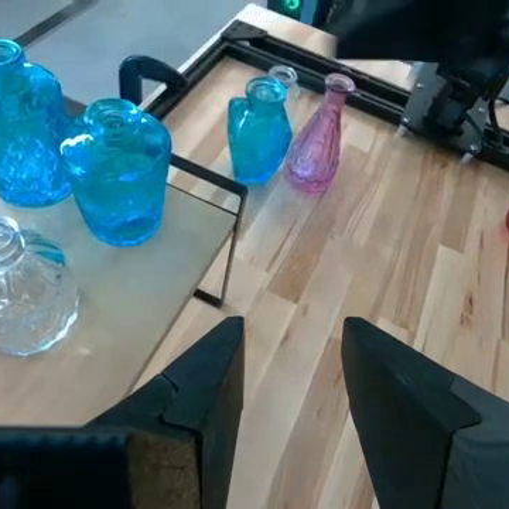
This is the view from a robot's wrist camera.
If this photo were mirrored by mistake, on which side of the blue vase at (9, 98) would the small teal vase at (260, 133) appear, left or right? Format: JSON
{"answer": "left"}

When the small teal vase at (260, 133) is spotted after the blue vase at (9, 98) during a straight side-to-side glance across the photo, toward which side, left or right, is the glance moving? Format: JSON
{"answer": "right"}

